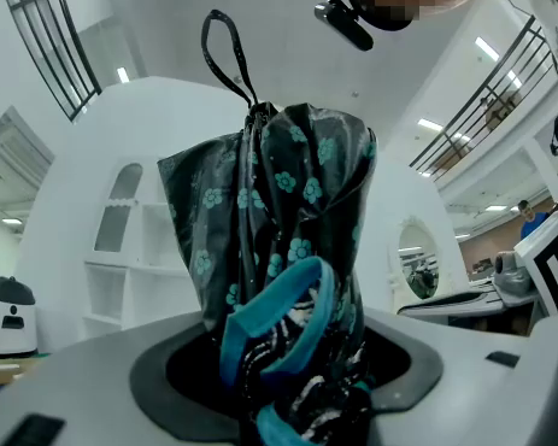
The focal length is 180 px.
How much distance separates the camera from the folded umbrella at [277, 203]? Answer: I'd say 0.08 m.
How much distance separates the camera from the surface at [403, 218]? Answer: I'd say 1.40 m.
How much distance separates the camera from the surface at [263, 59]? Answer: I'd say 2.39 m.
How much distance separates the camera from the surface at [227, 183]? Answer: I'd say 0.09 m.
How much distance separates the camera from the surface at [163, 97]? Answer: I'd say 1.65 m.
